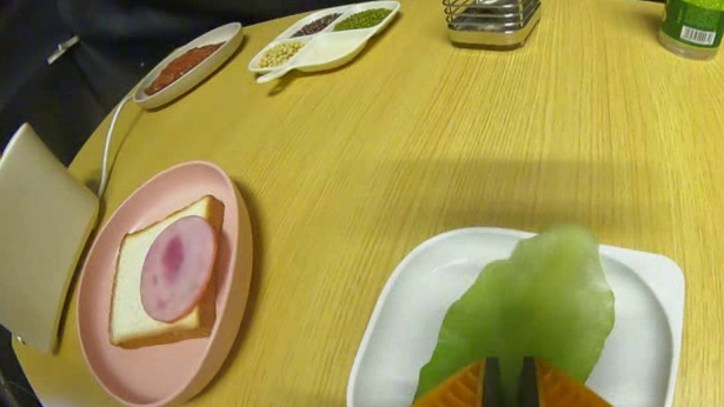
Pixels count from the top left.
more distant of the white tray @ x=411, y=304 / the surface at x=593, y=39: surface at x=593, y=39
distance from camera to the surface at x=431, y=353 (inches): 6.6
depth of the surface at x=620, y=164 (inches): 7.8
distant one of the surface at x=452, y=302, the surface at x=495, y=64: surface at x=495, y=64
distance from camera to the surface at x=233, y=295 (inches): 8.4
